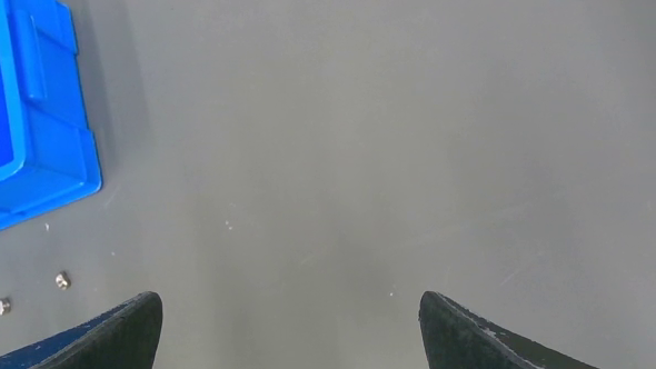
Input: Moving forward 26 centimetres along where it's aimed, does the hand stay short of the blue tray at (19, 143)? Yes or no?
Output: No.
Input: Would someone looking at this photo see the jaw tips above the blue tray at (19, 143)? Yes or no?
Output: No.
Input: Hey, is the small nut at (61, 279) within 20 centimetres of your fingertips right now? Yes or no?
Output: No.
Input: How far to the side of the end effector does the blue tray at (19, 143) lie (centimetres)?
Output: 19.0 to the left
